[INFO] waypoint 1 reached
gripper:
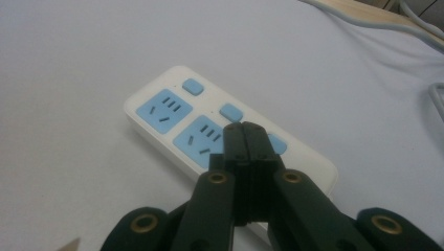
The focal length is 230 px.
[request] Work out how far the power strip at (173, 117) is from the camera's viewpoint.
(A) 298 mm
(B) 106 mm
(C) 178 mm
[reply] C
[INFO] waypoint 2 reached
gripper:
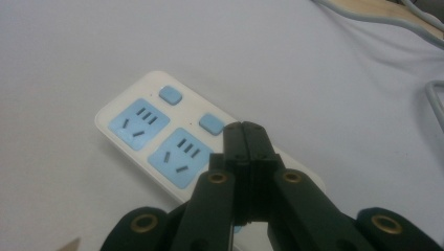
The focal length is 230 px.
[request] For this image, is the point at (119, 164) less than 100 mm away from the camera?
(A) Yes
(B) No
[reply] B
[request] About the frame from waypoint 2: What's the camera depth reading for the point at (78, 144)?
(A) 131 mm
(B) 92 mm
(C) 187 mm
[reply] C
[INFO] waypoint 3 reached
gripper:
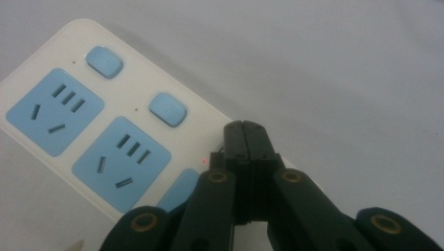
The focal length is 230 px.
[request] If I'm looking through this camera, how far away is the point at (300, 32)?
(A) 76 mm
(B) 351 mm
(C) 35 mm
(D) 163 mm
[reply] D
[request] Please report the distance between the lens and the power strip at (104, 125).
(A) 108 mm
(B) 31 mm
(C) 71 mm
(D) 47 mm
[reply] A
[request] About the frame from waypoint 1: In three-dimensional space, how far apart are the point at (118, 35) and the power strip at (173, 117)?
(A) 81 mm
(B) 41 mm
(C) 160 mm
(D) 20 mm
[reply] C
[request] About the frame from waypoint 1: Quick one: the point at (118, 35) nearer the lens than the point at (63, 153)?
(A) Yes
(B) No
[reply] B
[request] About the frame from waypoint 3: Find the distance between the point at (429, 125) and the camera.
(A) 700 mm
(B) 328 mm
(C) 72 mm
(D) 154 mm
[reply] D
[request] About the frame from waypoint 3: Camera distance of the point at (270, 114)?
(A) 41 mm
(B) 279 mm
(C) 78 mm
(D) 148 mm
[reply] D
